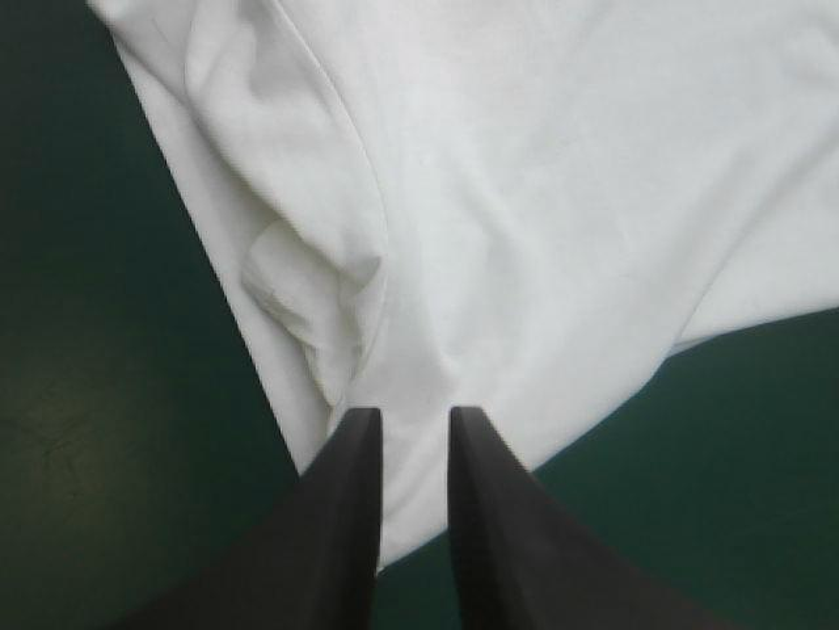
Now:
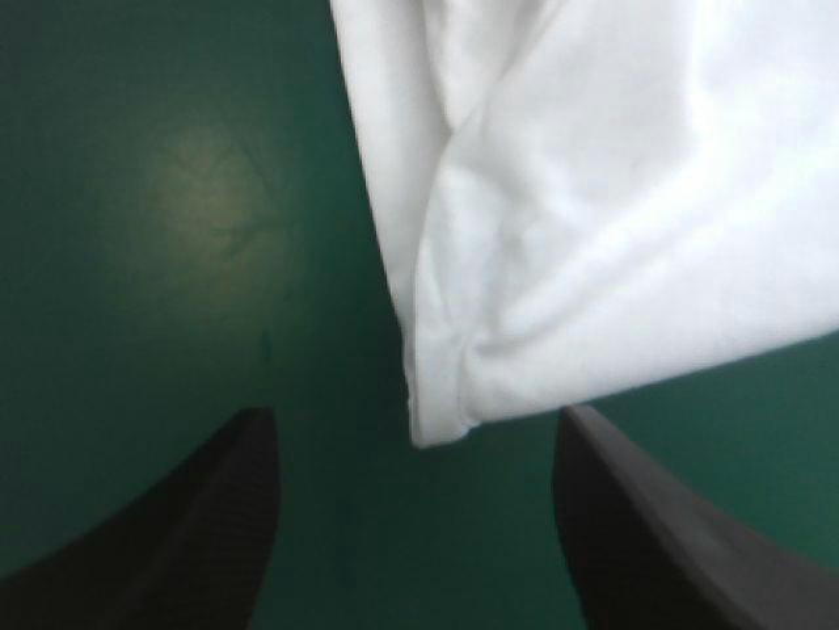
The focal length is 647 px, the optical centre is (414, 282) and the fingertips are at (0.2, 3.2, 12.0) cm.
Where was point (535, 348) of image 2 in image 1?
[404, 510]
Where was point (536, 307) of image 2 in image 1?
[399, 487]
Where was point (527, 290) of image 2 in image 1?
[391, 479]
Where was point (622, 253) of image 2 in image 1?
[436, 445]
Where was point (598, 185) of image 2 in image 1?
[413, 416]
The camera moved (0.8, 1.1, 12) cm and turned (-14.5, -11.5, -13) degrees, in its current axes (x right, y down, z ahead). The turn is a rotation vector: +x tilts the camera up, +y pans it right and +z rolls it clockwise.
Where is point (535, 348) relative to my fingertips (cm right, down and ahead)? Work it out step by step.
Match in image 1: (404, 510)
Lens distortion: small
With the camera's turn undone = (404, 510) rotated by (14.5, 11.5, 13) degrees = (501, 347)
Parallax in x = 501 − 535 = -34 px
Pixels from centre = 501 − 414 = 87 px
Depth = (focal length × move right − pixels from centre × move ahead) ÷ parallax = (647 × 0.8 − 87 × 12) ÷ (-34) = (517.6 − 1044) ÷ (-34) = -526.4 ÷ (-34) = 15.5 cm
Right of the camera = (x − centre x) × depth ÷ focal length = (535 − 414) × 15.5 ÷ 647 = 2.9 cm
Down from the camera = (y − centre y) × depth ÷ focal length = (348 − 282) × 15.5 ÷ 647 = 1.6 cm
From the fingertips = (right, down, depth) − fingertips = (2.9, 1.6, 15.5) − (0.2, 3.2, 12.0) = (2.7, -1.6, 3.5) cm
Between the fingers? no
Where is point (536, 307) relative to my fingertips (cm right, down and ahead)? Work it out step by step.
Match in image 1: (399, 487)
Lens distortion: small
With the camera's turn undone = (399, 487) rotated by (14.5, 11.5, 13) degrees = (501, 325)
Parallax in x = 501 − 536 = -35 px
Pixels from centre = 501 − 414 = 87 px
Depth = (focal length × move right − pixels from centre × move ahead) ÷ parallax = (647 × 0.8 − 87 × 12) ÷ (-35) = (517.6 − 1044) ÷ (-35) = -526.4 ÷ (-35) = 15.0 cm
Right of the camera = (x − centre x) × depth ÷ focal length = (536 − 414) × 15.0 ÷ 647 = 2.8 cm
Down from the camera = (y − centre y) × depth ÷ focal length = (307 − 282) × 15.0 ÷ 647 = 0.6 cm
From the fingertips = (right, down, depth) − fingertips = (2.8, 0.6, 15.0) − (0.2, 3.2, 12.0) = (2.6, -2.6, 3.0) cm
Between the fingers? no
